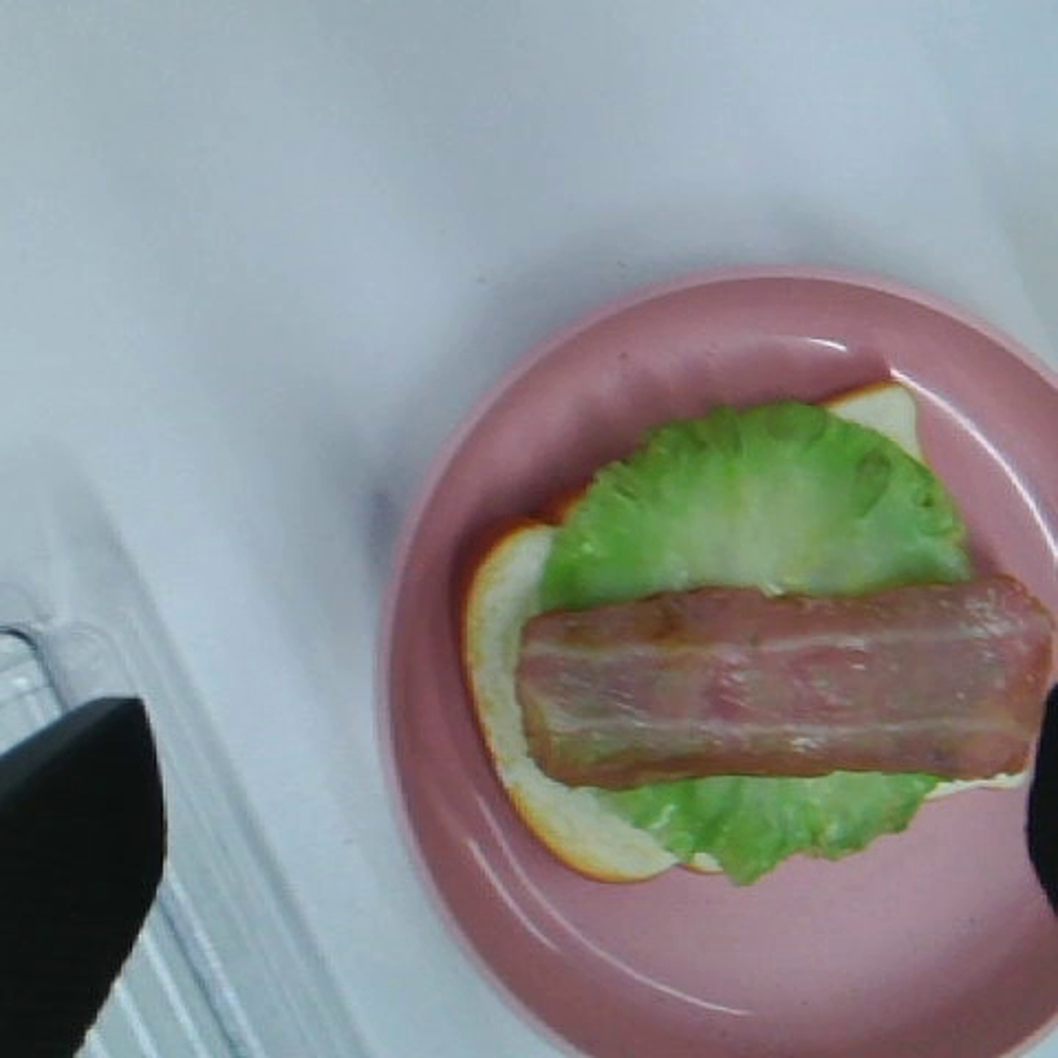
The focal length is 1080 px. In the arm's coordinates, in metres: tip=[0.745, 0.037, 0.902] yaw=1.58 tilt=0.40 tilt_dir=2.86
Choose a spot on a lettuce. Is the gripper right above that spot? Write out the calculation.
Lettuce: pixel (779, 497)
Spot straight below the gripper: (508, 623)
Offset right in the image ≈ 0.065 m
Offset up in the image ≈ 0.032 m
Image right, in the arm's axes = (cos(yaw), sin(yaw)) = (cos(1.58), sin(1.58)) = (-0.009, 1.000)
Image up, in the arm's axes = (-sin(yaw), cos(yaw)) = (-1.000, -0.009)
Move = offset right × image right + offset up × image up = 0.065 × (-0.009, 1.000) + 0.032 × (-1.000, -0.009) = (-0.033, 0.065) m
Target = tip + move = (0.745, 0.037) + (-0.033, 0.065) = (0.712, 0.102) m
Length of the move = √((-0.033)² + 0.065²) = 0.073 m
Lined up (within 0.02 m)? 0.073 ≥ 0.02, so no
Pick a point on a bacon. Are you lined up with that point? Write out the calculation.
Bacon: pixel (704, 682)
Spot straight below the gripper: (508, 623)
Offset right in the image ≈ 0.046 m
Offset up in the image ≈ -0.012 m
Image right, in the arm's axes = (cos(yaw), sin(yaw)) = (cos(1.58), sin(1.58)) = (-0.009, 1.000)
Image up, in the arm's axes = (-sin(yaw), cos(yaw)) = (-1.000, -0.009)
Move = offset right × image right + offset up × image up = 0.046 × (-0.009, 1.000) + (-0.012) × (-1.000, -0.009) = (0.012, 0.046) m
Target = tip + move = (0.745, 0.037) + (0.012, 0.046) = (0.757, 0.083) m
Length of the move = √(0.012² + 0.046²) = 0.048 m
Lined up (within 0.02 m)? 0.048 ≥ 0.02, so no
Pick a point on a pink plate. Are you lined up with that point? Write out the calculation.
Pink plate: pixel (920, 946)
Spot straight below the gripper: (508, 623)
Offset right in the image ≈ 0.113 m
Offset up in the image ≈ -0.087 m
Image right, in the arm's axes = (cos(yaw), sin(yaw)) = (cos(1.58), sin(1.58)) = (-0.009, 1.000)
Image up, in the arm's axes = (-sin(yaw), cos(yaw)) = (-1.000, -0.009)
Move = offset right × image right + offset up × image up = 0.113 × (-0.009, 1.000) + (-0.087) × (-1.000, -0.009) = (0.086, 0.114) m
Target = tip + move = (0.745, 0.037) + (0.086, 0.114) = (0.831, 0.151) m
Length of the move = √(0.086² + 0.114²) = 0.143 m
Lined up (within 0.02 m)? 0.143 ≥ 0.02, so no
